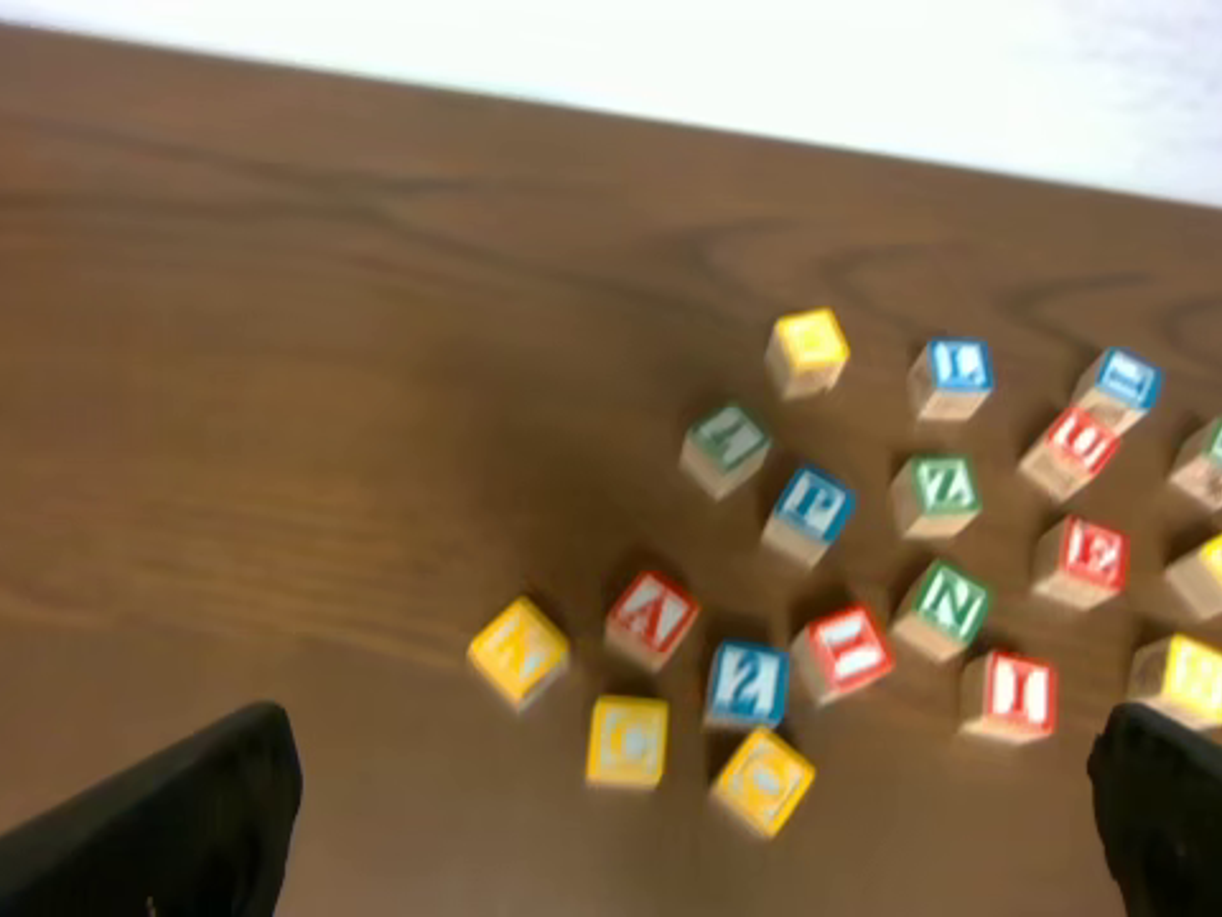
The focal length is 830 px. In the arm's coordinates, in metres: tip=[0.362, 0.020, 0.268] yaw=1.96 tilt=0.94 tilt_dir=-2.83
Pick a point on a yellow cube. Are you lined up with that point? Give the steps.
Yellow cube: pixel (627, 717)
Where the gripper would land, going straight down: (608, 849)
Gap right in the image ~ 0.005 m
Gap up in the image ~ 0.048 m
Image right, in the arm's axes = (cos(yaw), sin(yaw)) = (cos(1.96), sin(1.96)) = (-0.379, 0.925)
Image up, in the arm's axes = (-sin(yaw), cos(yaw)) = (-0.925, -0.379)
Move = gap right * image right + gap up * image up = 0.005 * (-0.379, 0.925) + 0.048 * (-0.925, -0.379) = (-0.046, -0.014) m
Goal = tip + move = (0.362, 0.020) + (-0.046, -0.014) = (0.316, 0.006) m
Length of the move = sqrt((-0.046)**2 + (-0.014)**2) = 0.048 m
Lined up (within 0.02 m)? 0.048 >= 0.02, so no
